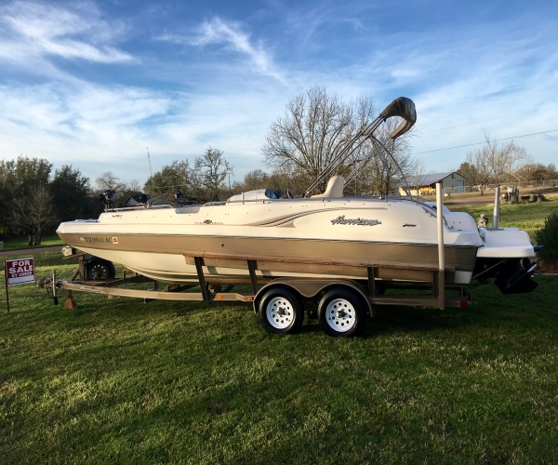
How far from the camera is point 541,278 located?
336 inches

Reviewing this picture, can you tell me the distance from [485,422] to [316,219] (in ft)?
9.82

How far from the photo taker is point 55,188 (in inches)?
1404

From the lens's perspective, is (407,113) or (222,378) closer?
(222,378)

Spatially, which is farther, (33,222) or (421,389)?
(33,222)

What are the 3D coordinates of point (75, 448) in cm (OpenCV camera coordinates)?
(-161, 171, 314)

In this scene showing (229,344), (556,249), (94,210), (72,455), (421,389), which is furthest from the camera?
(94,210)

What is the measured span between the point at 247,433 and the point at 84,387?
6.52ft

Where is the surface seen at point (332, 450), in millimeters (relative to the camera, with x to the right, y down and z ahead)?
(405, 1651, 2996)

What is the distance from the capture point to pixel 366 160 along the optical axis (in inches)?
242

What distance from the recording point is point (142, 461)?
293 cm

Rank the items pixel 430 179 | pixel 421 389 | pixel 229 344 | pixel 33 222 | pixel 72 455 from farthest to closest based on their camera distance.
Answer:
pixel 430 179 → pixel 33 222 → pixel 229 344 → pixel 421 389 → pixel 72 455

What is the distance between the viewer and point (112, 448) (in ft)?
10.2

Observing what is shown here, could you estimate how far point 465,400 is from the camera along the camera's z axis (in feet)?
12.0

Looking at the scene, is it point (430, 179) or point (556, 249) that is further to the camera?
point (430, 179)

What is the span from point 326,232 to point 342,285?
735 mm

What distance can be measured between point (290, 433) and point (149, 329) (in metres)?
3.43

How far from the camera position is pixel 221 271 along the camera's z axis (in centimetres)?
607

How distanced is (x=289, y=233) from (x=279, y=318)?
1201 millimetres

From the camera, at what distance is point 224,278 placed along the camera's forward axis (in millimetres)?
6152

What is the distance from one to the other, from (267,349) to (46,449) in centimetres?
252

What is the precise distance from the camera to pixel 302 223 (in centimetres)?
545

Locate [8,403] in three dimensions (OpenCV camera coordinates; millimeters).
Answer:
(-2646, 1671, 3877)
